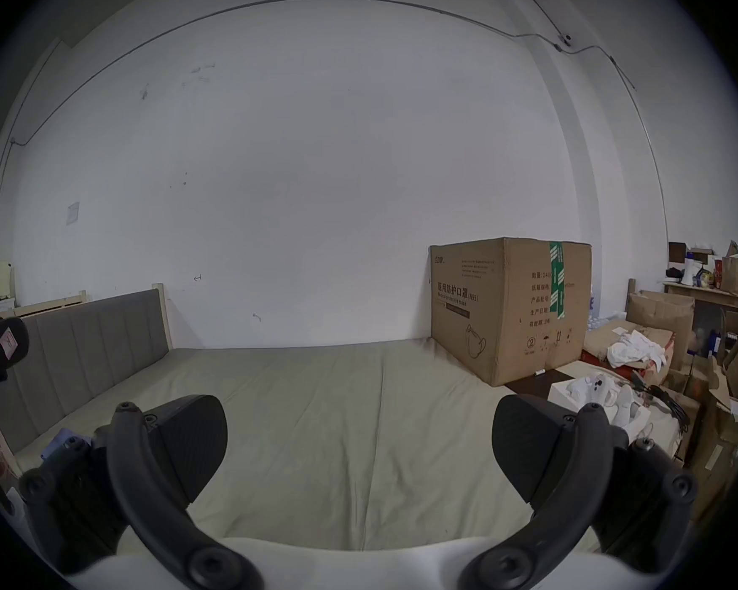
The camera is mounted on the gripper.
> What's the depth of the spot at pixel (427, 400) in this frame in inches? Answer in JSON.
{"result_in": 26.7}
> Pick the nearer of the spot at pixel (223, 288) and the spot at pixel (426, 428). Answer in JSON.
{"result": "spot at pixel (426, 428)"}
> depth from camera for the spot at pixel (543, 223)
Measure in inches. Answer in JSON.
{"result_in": 52.5}
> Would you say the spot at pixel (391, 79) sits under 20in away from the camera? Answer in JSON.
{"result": false}
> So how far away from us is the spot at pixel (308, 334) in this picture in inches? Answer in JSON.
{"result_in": 47.3}
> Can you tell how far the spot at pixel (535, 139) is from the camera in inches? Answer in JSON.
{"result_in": 48.7}
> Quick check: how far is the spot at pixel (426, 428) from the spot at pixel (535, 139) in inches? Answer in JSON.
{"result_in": 77.1}
